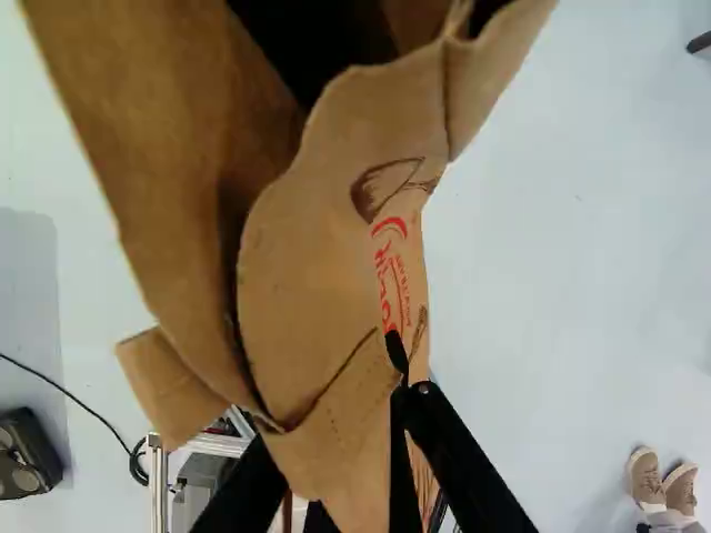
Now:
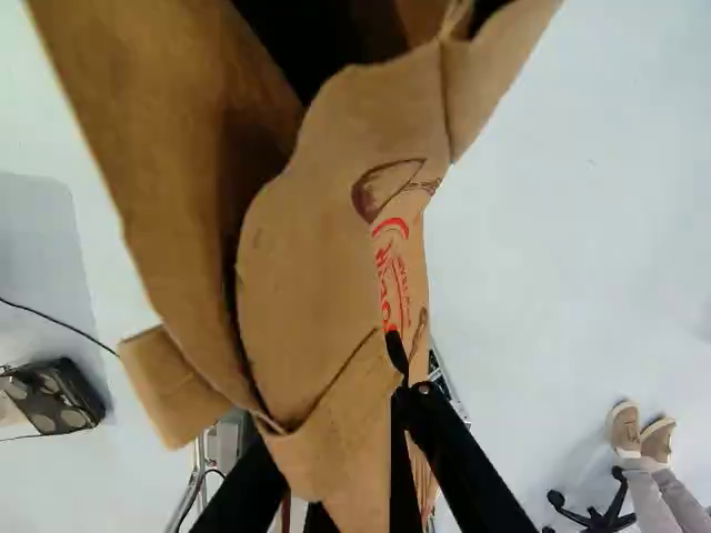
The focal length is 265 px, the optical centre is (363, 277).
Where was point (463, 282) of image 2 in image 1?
[462, 319]
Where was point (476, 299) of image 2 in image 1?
[476, 336]
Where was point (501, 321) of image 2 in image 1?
[504, 360]
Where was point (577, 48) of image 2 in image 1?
[552, 98]
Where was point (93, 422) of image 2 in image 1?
[48, 485]
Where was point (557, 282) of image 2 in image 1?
[557, 317]
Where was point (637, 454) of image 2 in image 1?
[662, 508]
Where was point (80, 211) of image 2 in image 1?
[63, 247]
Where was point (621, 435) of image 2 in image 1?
[643, 487]
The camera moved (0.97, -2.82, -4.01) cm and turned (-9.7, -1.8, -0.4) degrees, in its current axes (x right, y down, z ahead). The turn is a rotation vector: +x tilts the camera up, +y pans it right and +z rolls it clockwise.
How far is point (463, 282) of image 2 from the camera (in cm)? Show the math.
Same point in image 1: (462, 319)
Lens distortion: small
Without the rotation = (462, 319) rotated by (9.7, 1.8, 0.4) degrees = (470, 275)
Disparity in x = 470 − 463 = 7 px, too small to triangulate
Estimated depth ≈ 101.7 cm
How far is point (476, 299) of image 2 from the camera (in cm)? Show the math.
Same point in image 1: (476, 336)
Lens distortion: small
Without the rotation = (476, 336) rotated by (9.7, 1.8, 0.4) degrees = (483, 291)
Disparity in y = 291 − 299 = -8 px, too small to triangulate
Estimated depth ≈ 104.2 cm
